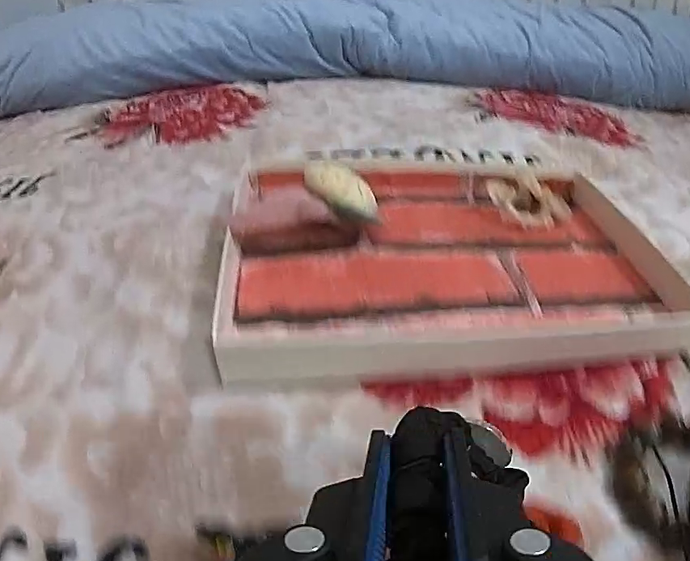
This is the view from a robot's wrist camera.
How far away does pixel (143, 120) sit from the point where this was shot?
roughly 65.1 cm
How far away does pixel (198, 482) sit from the point where this was shot?
roughly 22.1 cm
How far away does pixel (524, 316) sit from the point where this was shot?
roughly 32.2 cm
How far away does pixel (148, 127) sit from the point where this was shot?
roughly 61.7 cm
How far away does pixel (536, 425) sit from the point where this was shot?
roughly 25.1 cm
How far away does pixel (245, 401) sit from the point where this was shot?
roughly 26.3 cm
